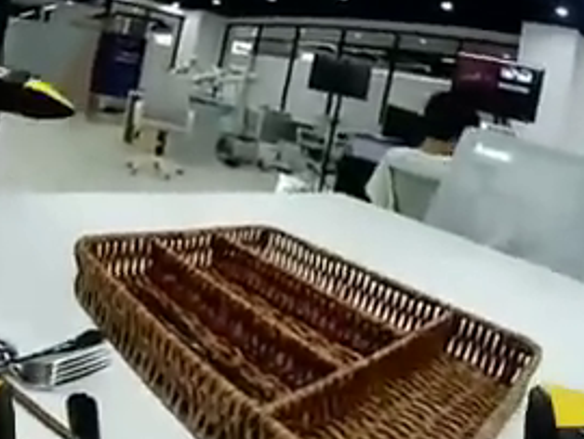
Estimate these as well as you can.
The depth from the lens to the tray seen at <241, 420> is 22.7 cm.
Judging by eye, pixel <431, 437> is 28.3 cm from the camera.
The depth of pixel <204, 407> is 24.9 cm.
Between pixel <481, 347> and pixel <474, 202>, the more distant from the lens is pixel <474, 202>.
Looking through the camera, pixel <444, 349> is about 40.0 cm away.
